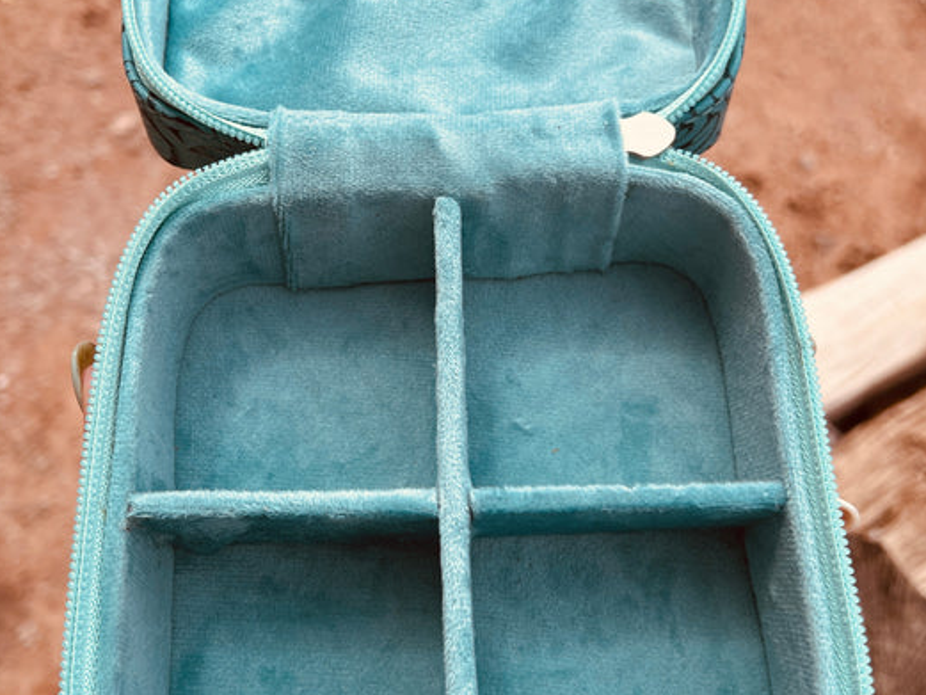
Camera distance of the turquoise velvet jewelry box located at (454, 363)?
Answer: about 8.2 in
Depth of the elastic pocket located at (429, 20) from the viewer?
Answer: about 9.4 in
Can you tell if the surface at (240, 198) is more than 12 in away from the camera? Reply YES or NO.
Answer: NO
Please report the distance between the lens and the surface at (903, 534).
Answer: about 10.1 in
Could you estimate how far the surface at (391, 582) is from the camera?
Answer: about 8.3 in
